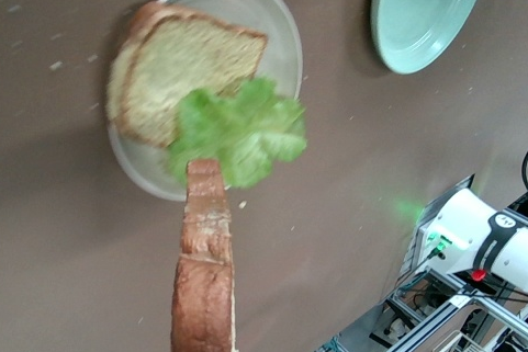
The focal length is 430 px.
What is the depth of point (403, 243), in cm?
91.3
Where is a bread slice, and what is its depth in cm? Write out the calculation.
Position in the image: (179, 49)
Opposite edges: (157, 146), (203, 13)
Span in the image = √((203 - 157)² + (146 - 13)²) = 141 px
Real span ≈ 10.7 cm
Depth = focal length · real span / span in the image = 430 · 10.7 / 141 = 32.6 cm
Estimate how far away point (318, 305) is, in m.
0.808
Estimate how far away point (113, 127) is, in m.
0.330
